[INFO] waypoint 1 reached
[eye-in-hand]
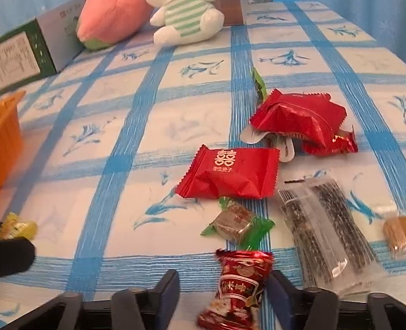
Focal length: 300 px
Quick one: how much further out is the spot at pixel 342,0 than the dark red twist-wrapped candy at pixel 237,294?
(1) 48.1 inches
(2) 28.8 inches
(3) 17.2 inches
(3)
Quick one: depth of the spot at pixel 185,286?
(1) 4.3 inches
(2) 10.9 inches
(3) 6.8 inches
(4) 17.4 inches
(3)
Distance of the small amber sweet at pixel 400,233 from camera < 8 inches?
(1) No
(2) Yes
(2)
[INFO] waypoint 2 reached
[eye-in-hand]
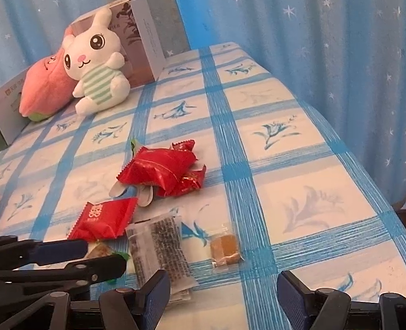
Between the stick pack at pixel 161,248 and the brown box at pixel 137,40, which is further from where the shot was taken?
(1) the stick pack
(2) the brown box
(2)
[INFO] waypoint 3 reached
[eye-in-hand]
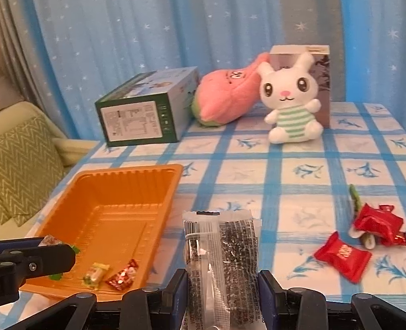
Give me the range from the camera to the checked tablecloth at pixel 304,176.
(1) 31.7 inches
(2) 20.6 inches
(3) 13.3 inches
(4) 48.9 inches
(2)
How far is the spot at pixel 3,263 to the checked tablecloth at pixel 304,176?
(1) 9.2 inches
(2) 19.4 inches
(2)
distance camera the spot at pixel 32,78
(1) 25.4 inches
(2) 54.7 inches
(2)
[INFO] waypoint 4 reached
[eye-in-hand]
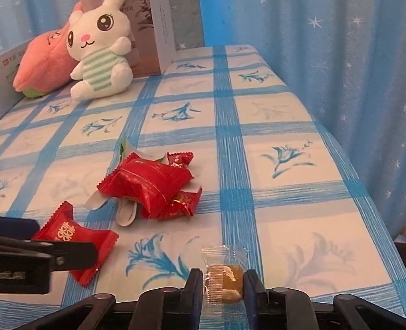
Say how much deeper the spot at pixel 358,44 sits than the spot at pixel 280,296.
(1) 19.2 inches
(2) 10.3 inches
(1)
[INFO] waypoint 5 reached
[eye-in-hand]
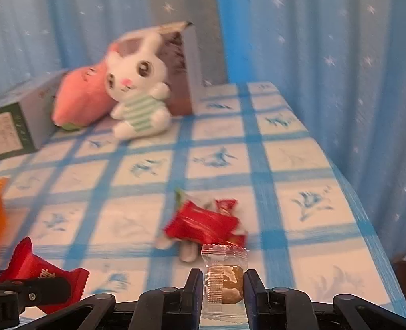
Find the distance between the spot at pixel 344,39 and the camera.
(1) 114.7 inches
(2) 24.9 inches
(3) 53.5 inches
(2)
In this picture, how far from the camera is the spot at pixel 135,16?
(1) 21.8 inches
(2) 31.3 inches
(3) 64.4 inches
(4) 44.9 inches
(2)
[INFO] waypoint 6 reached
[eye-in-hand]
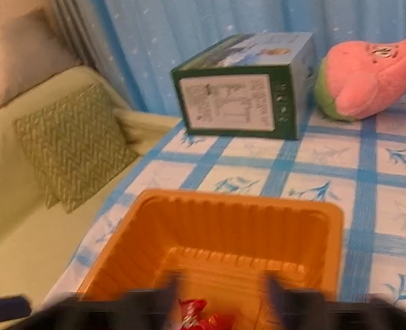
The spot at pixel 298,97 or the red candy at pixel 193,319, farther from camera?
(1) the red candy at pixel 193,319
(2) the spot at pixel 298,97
(2)
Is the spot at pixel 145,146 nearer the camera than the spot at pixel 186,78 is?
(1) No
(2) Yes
(1)
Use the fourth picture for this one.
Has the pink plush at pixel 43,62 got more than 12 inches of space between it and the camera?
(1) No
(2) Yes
(2)
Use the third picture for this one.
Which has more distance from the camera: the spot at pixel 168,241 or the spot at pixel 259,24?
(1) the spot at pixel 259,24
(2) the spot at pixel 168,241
(1)
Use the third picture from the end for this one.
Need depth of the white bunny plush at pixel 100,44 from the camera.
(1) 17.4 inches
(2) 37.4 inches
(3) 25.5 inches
(1)
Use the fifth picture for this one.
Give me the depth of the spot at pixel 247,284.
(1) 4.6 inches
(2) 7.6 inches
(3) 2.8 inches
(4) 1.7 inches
(1)
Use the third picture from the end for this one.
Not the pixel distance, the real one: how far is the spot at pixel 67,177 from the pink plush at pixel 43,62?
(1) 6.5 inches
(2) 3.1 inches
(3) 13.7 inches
(3)
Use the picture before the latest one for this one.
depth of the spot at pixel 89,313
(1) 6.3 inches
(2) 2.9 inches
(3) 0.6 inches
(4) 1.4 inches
(2)
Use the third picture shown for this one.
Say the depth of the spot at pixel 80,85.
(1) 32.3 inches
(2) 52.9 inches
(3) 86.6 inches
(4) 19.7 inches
(2)
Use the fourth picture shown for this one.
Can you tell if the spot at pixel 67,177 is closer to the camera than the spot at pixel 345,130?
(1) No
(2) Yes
(2)
